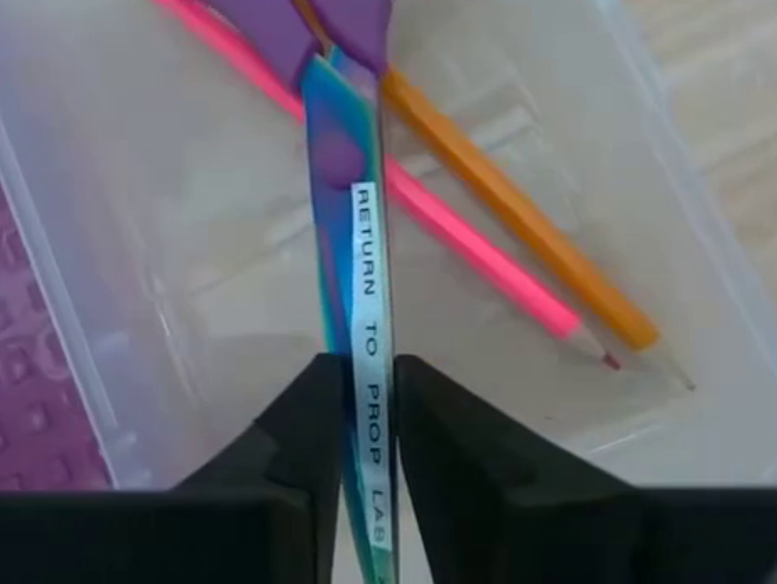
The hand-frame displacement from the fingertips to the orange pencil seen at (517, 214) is 3.9 cm right, 2.6 cm up and 3.8 cm forward.
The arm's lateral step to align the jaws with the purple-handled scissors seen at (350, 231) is 0.4 cm left.
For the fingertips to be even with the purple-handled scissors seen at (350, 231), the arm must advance 1.0 cm.
